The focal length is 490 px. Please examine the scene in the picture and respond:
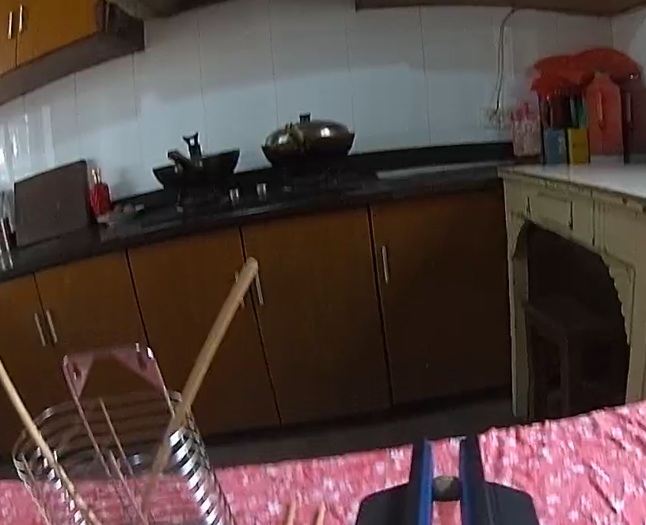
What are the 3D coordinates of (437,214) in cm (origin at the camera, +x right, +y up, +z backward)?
(32.4, 14.0, -137.2)

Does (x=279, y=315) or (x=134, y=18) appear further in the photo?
(x=134, y=18)

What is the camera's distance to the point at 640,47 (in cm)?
153.4

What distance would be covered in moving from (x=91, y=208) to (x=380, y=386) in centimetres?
138.0

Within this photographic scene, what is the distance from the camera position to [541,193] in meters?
1.006

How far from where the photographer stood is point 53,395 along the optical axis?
151.5 centimetres

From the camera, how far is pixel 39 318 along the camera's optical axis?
4.759 ft

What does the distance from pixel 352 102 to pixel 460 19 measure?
21.99 inches

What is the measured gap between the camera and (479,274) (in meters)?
1.411

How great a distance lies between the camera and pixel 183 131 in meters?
1.872

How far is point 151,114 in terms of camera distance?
6.101ft

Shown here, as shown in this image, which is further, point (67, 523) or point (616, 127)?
point (616, 127)

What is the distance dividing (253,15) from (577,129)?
133.8cm

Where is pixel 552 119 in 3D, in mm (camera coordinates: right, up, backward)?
(862, 588, -1703)

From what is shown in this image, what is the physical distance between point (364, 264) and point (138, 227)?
2.422 ft

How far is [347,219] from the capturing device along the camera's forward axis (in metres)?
1.383

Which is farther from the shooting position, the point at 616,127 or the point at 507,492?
the point at 616,127

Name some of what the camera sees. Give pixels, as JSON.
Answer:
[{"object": "wire utensil holder", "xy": [131, 496]}]
